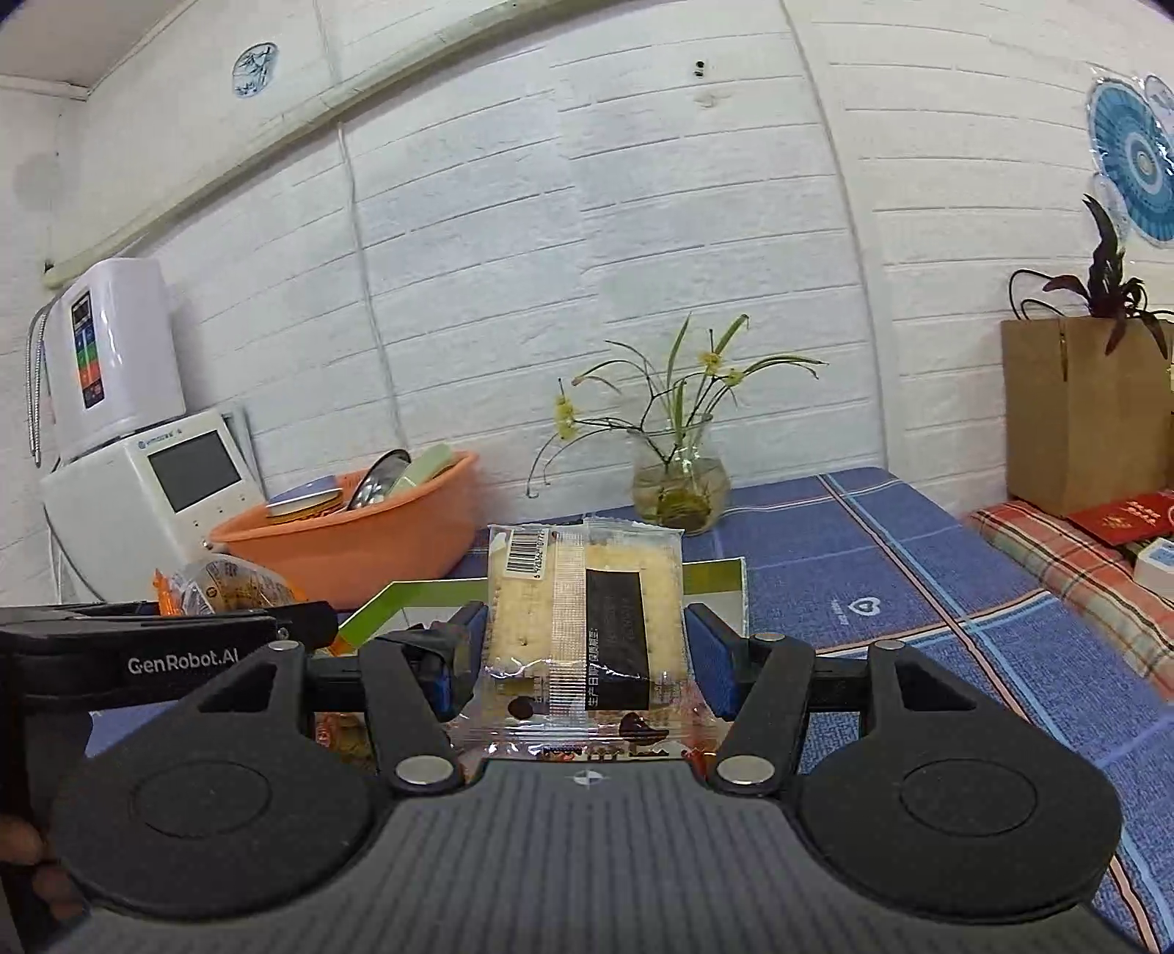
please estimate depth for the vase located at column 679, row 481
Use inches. I'd say 23 inches.
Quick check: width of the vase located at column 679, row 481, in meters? It measures about 0.11 meters.
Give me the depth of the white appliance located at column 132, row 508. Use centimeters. Depth: 59 centimeters.
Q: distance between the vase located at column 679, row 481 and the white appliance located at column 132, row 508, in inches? I get 30 inches.
